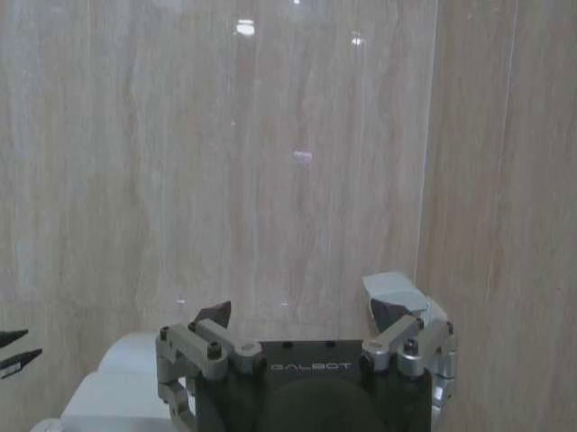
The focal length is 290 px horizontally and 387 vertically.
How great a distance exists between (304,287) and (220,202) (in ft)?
0.82

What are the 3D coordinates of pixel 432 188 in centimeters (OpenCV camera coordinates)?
(32.9, -5.9, 67.7)

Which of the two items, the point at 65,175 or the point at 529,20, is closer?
the point at 529,20

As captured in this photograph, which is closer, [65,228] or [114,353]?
[114,353]

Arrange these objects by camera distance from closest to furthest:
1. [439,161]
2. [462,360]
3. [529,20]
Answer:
[529,20]
[462,360]
[439,161]

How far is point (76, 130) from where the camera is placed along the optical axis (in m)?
0.67

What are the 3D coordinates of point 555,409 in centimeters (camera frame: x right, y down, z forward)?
(32.8, 17.4, 36.0)

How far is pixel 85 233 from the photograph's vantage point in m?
0.69

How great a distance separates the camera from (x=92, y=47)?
67.2 centimetres

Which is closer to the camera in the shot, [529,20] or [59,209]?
[529,20]

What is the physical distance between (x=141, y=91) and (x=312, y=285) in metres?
0.52

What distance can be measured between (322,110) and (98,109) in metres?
0.52

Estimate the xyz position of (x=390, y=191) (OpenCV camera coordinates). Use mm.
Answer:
(238, -55, 695)

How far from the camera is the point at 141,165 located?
26.74 inches

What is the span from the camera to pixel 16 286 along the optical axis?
69.7 cm

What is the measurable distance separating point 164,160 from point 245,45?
275 millimetres

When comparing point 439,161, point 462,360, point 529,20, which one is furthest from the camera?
point 439,161

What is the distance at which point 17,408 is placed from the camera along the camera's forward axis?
702mm

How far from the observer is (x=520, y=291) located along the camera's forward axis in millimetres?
419

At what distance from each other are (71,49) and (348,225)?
71.7cm

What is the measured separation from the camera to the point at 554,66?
390 millimetres

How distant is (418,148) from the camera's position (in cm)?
70.2

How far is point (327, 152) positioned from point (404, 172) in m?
0.19
